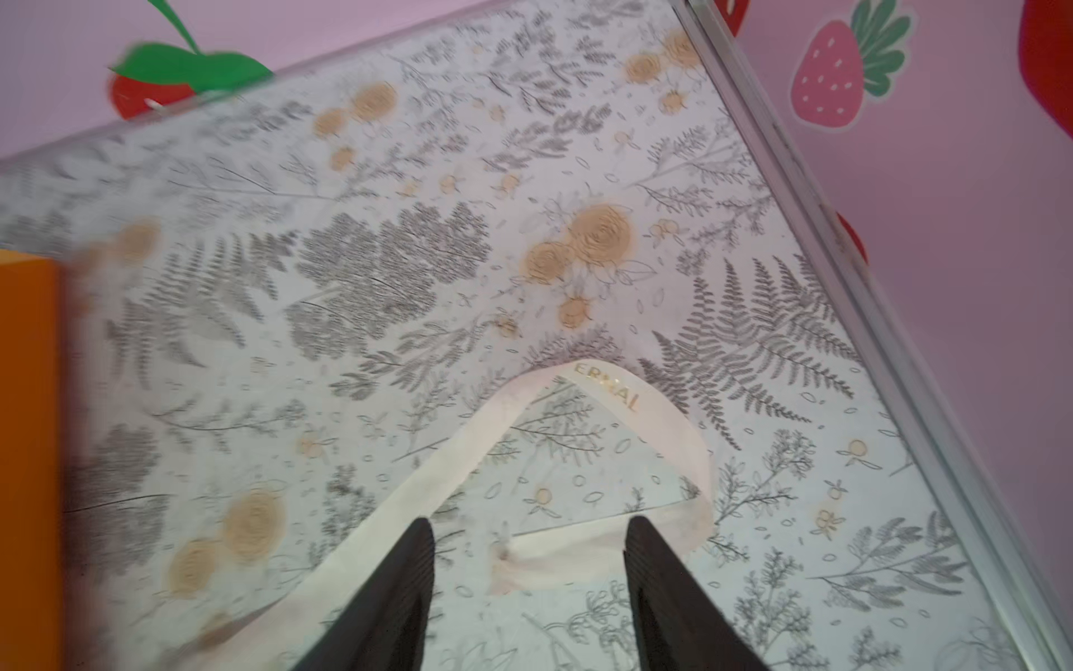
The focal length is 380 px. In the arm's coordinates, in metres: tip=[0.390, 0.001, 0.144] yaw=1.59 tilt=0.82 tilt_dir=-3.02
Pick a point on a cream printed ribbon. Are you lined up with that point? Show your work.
Cream printed ribbon: at (571, 553)
Where the gripper would land if lowered straight down: (552, 502)
Offset right in the picture ≈ 0.011 m
Offset up in the picture ≈ -0.024 m
Picture right, in the arm's axes = (cos(yaw), sin(yaw)) = (cos(1.59), sin(1.59)) = (-0.019, 1.000)
Picture up, in the arm's axes = (-sin(yaw), cos(yaw)) = (-1.000, -0.019)
Move = offset right * picture right + offset up * picture up = 0.011 * (-0.019, 1.000) + (-0.024) * (-1.000, -0.019) = (0.024, 0.011) m
Target = tip + move = (0.390, 0.001) + (0.024, 0.011) = (0.414, 0.012) m
Length of the move = sqrt(0.024^2 + 0.011^2) = 0.026 m
Lined up (within 0.02 m)? 0.026 >= 0.02, so no
